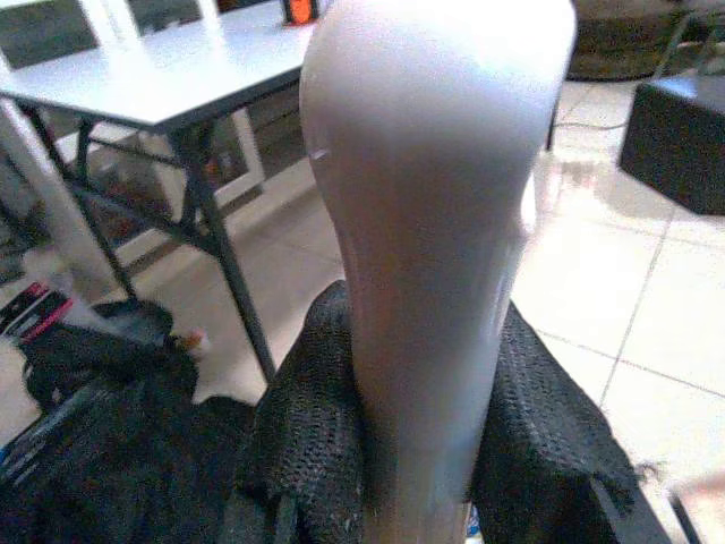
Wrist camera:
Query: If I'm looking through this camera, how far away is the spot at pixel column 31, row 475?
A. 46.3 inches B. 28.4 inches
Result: B
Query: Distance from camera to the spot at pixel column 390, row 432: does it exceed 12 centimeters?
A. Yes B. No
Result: B
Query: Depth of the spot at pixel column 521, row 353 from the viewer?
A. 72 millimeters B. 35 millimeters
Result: A
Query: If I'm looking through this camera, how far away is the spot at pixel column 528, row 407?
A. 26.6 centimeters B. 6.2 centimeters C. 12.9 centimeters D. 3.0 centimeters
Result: B
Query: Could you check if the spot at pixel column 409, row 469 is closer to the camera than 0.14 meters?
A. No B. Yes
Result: B
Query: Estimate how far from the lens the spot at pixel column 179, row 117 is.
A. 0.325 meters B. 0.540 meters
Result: B
